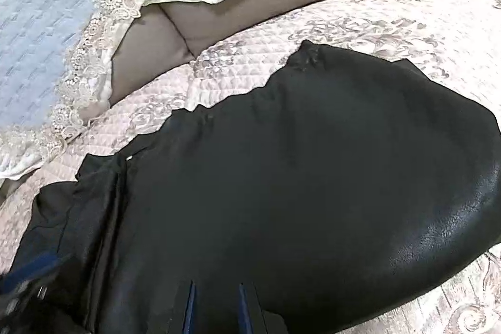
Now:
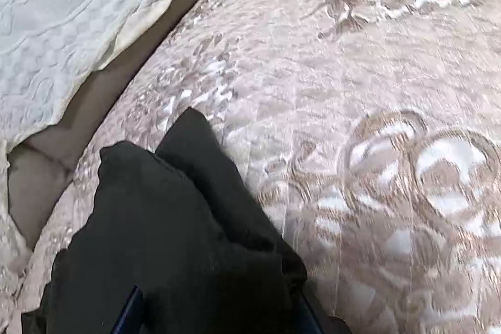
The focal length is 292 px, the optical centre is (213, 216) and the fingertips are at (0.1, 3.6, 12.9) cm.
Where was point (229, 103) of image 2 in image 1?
[441, 77]
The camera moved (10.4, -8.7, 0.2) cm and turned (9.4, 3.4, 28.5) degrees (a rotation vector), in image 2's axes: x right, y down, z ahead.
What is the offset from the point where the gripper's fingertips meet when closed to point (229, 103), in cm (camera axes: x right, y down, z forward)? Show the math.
Match in image 1: (441, 77)
Lens distortion: too large to triangulate
Depth: about 21.2 cm
Right of the camera: about 1.2 cm
Down from the camera: about -8.6 cm
From the fingertips = (right, down, depth) - fingertips = (1.2, -8.6, 21.2) - (0.1, 3.6, 12.9) = (1.1, -12.2, 8.3) cm
Between the fingers? no
